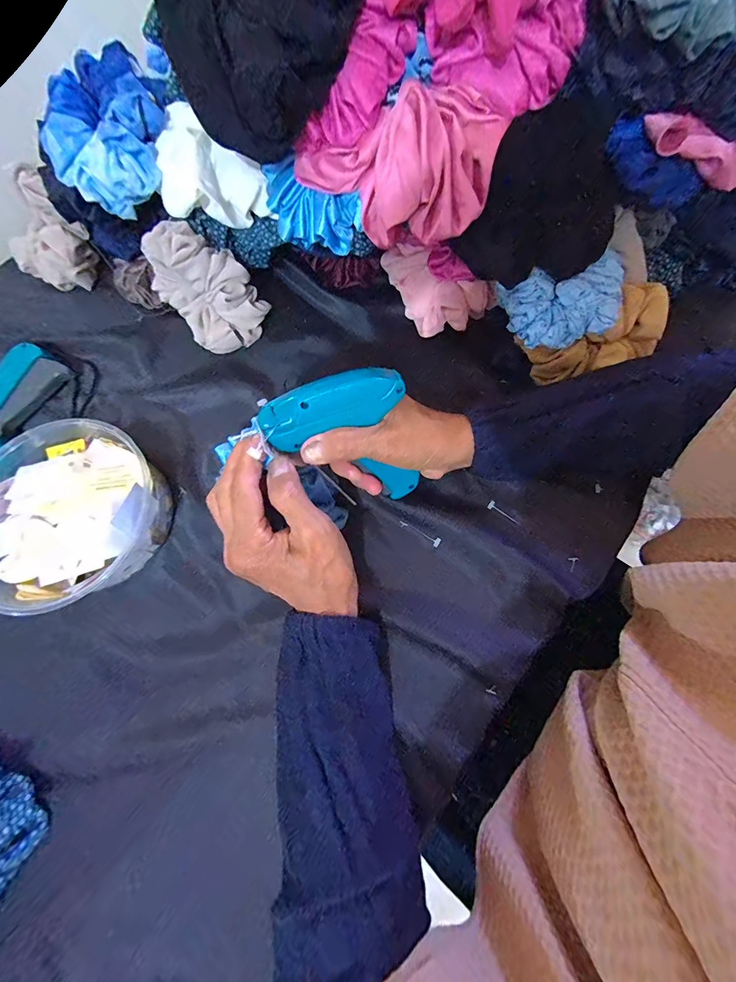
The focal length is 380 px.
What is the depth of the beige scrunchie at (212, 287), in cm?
35.4
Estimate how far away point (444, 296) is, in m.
0.34
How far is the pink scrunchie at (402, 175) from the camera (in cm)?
25.0
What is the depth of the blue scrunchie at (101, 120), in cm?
31.0
